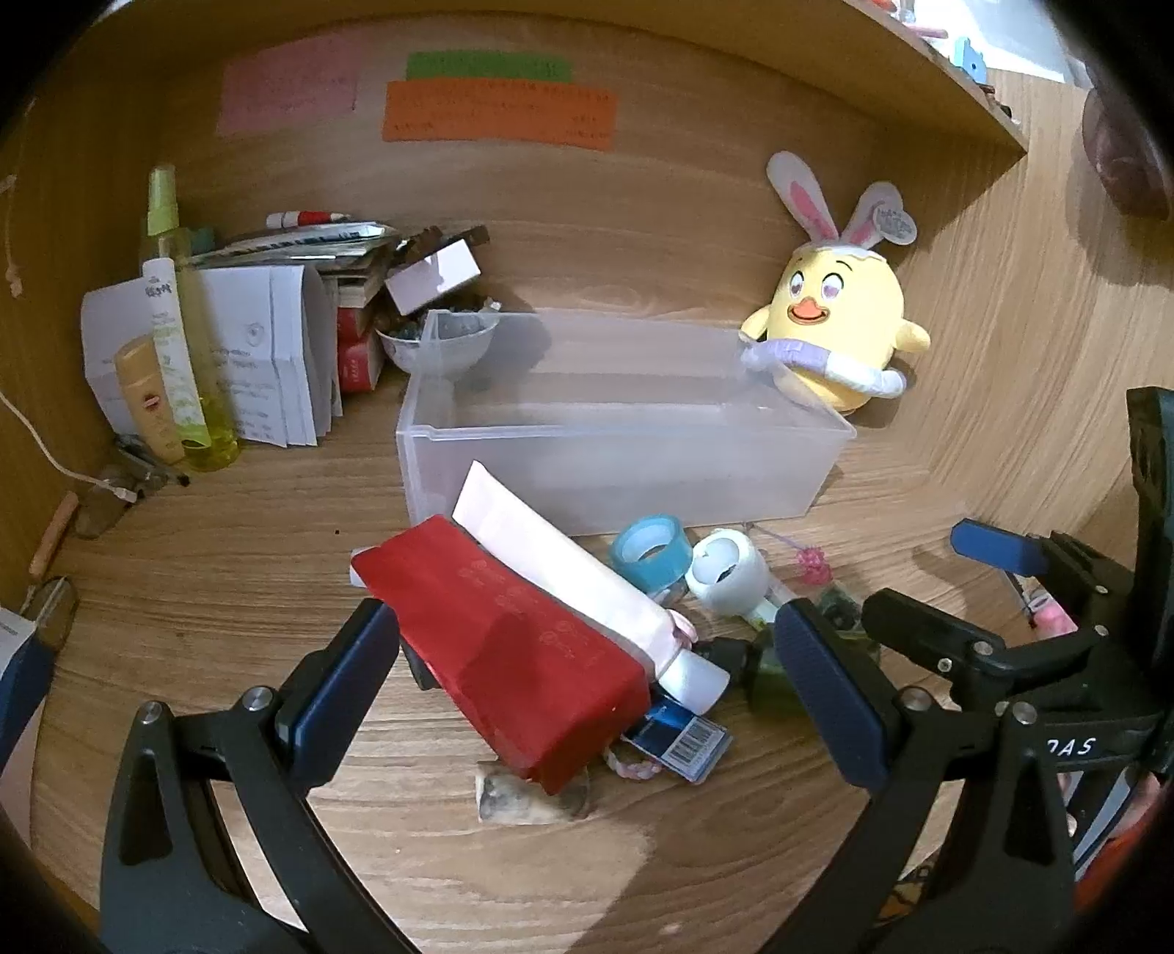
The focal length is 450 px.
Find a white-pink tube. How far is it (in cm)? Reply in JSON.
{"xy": [565, 579], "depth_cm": 18.5}
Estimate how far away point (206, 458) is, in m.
0.24
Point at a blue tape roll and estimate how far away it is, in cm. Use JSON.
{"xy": [652, 549], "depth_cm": 22.5}
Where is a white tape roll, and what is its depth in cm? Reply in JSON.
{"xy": [728, 571], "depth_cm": 20.3}
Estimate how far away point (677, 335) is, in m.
0.35
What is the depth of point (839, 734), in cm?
6.6
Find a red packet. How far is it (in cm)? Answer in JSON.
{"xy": [507, 649], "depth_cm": 15.1}
